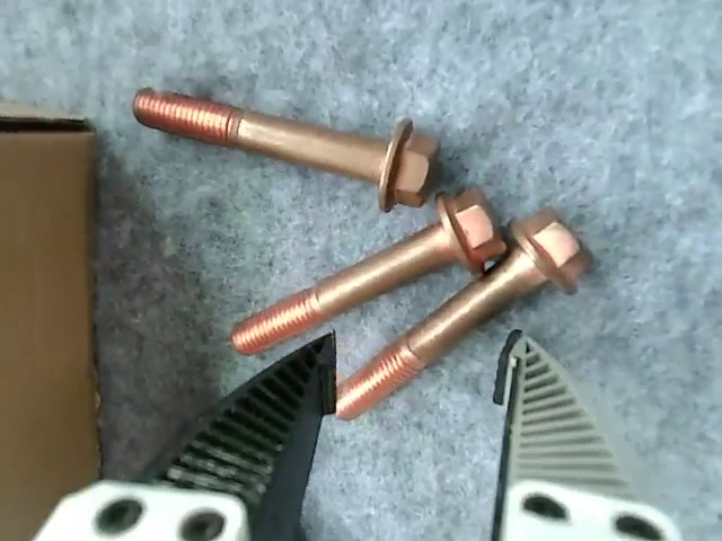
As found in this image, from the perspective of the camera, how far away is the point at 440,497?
0.449 feet

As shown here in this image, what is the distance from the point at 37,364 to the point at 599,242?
132mm

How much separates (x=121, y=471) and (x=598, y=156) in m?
0.15

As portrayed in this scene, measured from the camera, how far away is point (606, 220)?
0.11 m

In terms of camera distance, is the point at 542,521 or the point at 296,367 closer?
the point at 542,521

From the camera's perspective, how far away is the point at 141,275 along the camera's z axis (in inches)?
5.22

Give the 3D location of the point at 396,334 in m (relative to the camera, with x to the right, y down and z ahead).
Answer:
(0.011, 0.017, 0.127)

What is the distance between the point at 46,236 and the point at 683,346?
147 millimetres

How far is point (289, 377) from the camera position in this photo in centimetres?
10.9

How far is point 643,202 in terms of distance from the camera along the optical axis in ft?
0.36

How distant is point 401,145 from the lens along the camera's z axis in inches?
4.02

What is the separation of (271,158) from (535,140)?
5.9 cm

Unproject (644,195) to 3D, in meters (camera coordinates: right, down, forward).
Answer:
(0.062, -0.015, 0.109)

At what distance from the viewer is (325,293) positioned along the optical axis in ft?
0.39

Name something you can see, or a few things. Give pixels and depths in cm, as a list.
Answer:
- grey carpet (632,125): 10.6 cm

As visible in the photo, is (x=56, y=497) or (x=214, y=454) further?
(x=56, y=497)

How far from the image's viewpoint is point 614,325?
0.12m
